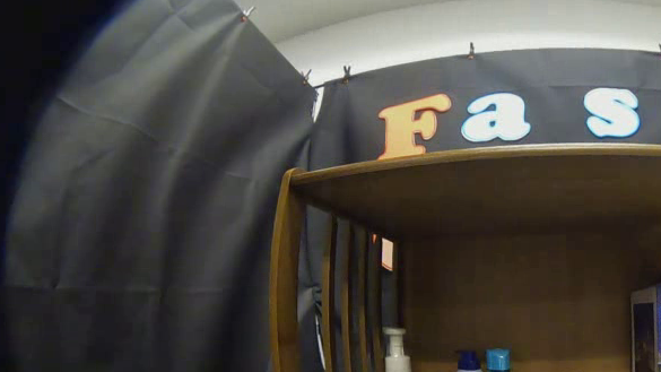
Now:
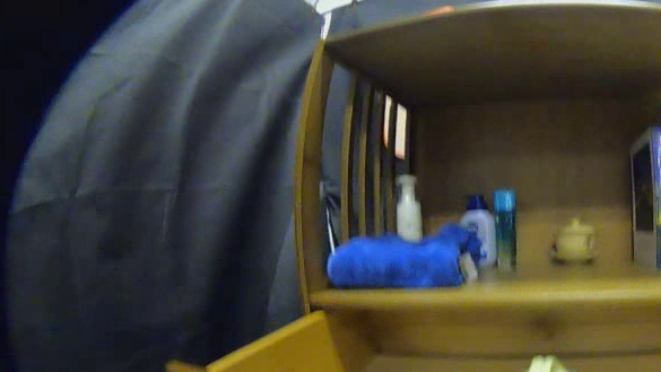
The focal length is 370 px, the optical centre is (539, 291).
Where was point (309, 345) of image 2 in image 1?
out of view
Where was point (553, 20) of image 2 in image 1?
[553, 168]
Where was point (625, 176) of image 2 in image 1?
[625, 322]
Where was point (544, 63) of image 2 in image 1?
[541, 206]
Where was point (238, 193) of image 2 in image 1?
[224, 296]
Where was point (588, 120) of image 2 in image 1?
[586, 257]
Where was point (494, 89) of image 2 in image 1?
[486, 225]
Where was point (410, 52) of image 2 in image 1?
[391, 194]
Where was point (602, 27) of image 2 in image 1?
[610, 174]
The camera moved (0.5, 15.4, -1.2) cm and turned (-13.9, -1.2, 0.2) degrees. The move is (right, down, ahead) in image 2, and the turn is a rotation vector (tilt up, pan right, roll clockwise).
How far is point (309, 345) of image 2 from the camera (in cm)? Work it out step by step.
In image 1: out of view, so can't triangulate
Estimated depth ≈ 32.6 cm
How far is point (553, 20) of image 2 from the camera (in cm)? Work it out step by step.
In image 1: (553, 168)
Lens distortion: too large to triangulate
Estimated depth ≈ 34.7 cm
